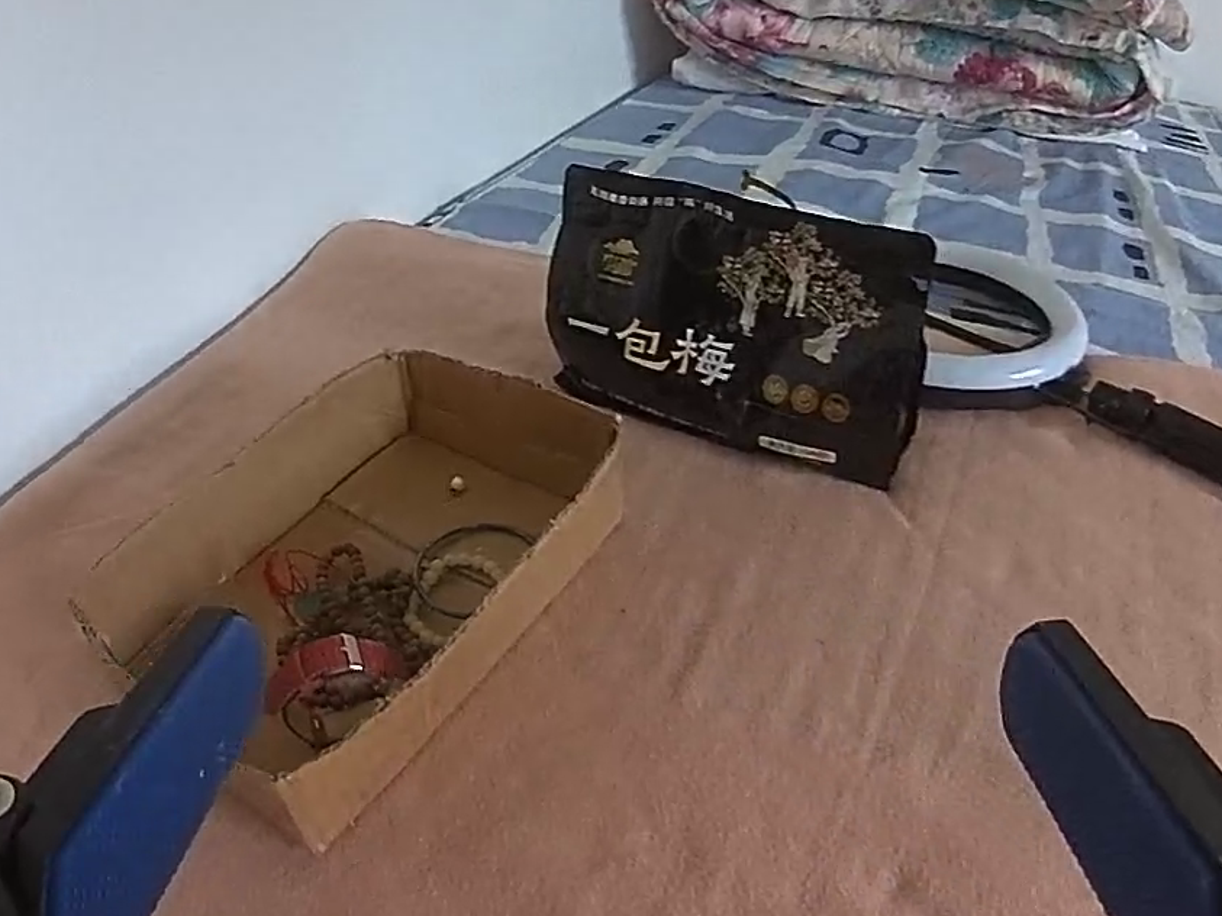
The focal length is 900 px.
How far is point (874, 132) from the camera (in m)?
1.099
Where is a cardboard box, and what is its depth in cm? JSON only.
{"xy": [364, 461], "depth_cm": 52.4}
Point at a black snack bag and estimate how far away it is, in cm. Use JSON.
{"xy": [750, 323], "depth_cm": 51.6}
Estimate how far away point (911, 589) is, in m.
0.435
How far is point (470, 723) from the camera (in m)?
0.374
